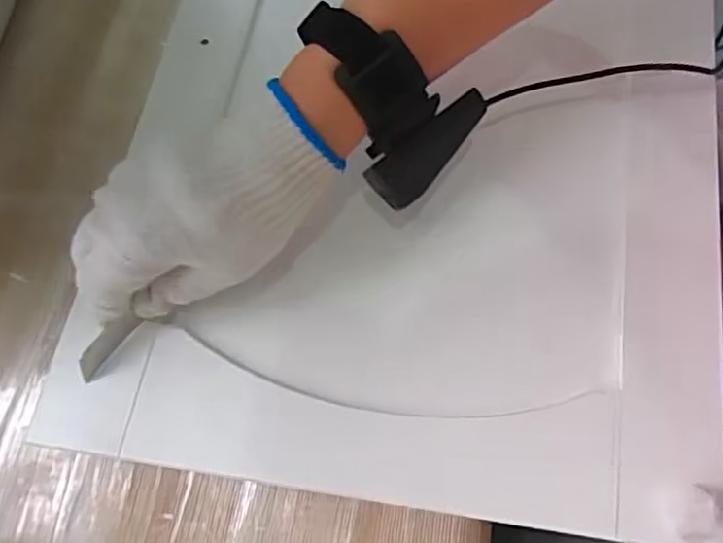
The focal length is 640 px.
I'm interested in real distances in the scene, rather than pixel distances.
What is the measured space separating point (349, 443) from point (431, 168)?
14.1 centimetres

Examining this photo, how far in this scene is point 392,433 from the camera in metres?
0.320

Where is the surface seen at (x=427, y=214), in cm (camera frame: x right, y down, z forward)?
(3.7, -3.2, 35.1)

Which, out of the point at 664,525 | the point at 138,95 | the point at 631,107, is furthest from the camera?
the point at 138,95

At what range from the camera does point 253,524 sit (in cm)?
32.4

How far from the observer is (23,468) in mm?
349

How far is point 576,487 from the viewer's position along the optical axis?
30.1 centimetres

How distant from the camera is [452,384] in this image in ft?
1.063

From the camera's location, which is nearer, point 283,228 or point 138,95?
point 283,228

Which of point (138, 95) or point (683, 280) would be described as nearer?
point (683, 280)

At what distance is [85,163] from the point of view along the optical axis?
1.304ft

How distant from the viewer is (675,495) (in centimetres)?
29.3

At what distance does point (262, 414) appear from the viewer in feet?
1.080

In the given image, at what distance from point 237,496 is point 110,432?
70 mm

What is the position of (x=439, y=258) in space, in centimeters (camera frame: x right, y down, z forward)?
(4.3, -0.8, 34.0)

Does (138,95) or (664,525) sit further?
(138,95)

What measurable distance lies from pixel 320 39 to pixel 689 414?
0.827 ft

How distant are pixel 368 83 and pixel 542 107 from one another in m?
0.133

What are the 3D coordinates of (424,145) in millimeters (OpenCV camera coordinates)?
(33, -64, 318)

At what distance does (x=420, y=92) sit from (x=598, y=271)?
13.2 cm

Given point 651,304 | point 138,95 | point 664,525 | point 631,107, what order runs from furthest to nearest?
point 138,95 → point 631,107 → point 651,304 → point 664,525

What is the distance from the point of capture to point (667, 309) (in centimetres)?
32.1

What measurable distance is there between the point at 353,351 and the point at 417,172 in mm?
97
